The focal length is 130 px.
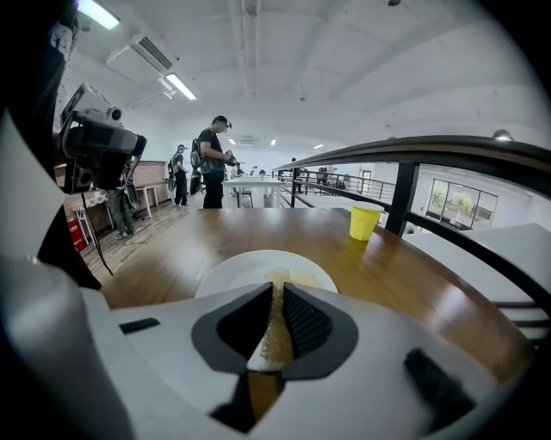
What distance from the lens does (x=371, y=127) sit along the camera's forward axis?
330.3 centimetres

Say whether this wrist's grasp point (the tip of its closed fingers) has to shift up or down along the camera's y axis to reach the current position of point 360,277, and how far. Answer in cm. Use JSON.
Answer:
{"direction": "down", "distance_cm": 3.3}

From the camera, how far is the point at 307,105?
3.076 m

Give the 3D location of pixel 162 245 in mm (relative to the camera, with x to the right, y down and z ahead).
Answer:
(-236, 53, 213)

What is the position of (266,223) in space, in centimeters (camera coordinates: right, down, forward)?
(-2.8, 1.0, 35.4)

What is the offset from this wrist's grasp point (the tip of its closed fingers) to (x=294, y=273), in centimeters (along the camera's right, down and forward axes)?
(3.0, 2.0, 5.9)

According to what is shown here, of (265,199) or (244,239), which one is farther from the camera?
(265,199)

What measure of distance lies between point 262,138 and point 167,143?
3.200 metres

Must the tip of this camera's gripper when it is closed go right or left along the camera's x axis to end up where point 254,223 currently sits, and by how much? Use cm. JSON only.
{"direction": "left", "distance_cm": 5.4}

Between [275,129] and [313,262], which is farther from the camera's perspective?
[275,129]

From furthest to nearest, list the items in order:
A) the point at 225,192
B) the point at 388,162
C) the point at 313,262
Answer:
the point at 225,192 → the point at 388,162 → the point at 313,262

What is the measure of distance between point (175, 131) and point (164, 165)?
1.215 m

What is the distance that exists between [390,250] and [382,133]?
5.629m

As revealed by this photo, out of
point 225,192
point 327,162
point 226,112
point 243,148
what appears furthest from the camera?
point 243,148

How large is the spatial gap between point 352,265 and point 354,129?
5130mm

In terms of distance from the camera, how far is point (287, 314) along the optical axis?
3.80 inches

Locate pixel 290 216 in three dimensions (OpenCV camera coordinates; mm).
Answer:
(45, -11, 418)

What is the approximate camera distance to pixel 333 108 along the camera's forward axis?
121.50 inches

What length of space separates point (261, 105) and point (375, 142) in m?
4.196

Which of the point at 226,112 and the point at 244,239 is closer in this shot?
the point at 244,239

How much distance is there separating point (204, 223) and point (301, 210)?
0.329m

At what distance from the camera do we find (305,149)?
12.980ft

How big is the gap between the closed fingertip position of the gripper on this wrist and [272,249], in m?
0.126

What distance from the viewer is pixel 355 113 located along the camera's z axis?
310.6 cm

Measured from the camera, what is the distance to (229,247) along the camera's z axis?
0.233m

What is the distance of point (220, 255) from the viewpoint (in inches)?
8.09

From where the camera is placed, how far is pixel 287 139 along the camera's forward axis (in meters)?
3.751
